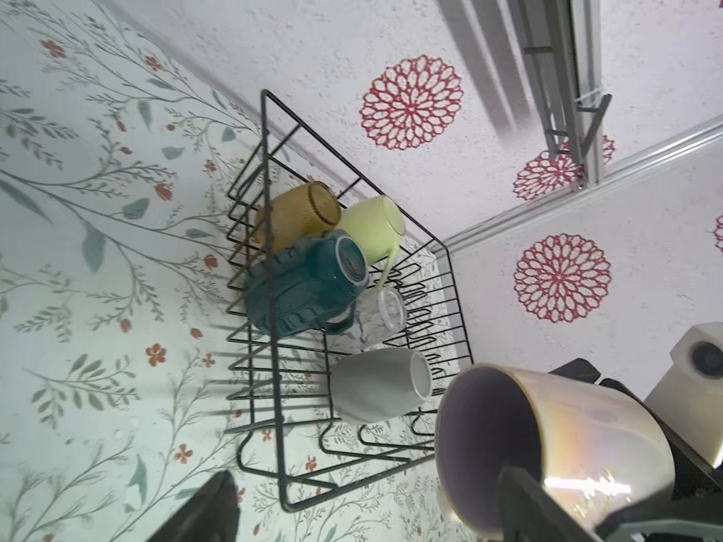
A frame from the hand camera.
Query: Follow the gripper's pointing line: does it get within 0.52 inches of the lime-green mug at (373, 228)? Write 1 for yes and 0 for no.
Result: 0
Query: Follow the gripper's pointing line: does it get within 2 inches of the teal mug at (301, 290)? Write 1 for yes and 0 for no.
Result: 0
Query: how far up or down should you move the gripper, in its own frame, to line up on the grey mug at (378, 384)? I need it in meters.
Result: Shift 0.154 meters down.
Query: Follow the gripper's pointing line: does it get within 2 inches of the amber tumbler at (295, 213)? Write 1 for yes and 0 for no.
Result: 0
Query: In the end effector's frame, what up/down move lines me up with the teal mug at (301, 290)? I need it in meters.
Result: You'd move 0.040 meters down.
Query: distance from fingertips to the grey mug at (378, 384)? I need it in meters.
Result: Something like 0.269 meters.
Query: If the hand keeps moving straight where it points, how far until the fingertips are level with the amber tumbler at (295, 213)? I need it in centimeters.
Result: 28.1 centimeters along the approach axis.
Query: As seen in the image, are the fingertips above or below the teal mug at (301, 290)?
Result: In the image, the fingertips are below the teal mug at (301, 290).
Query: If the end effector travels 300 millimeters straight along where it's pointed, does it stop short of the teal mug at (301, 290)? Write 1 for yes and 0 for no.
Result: 0
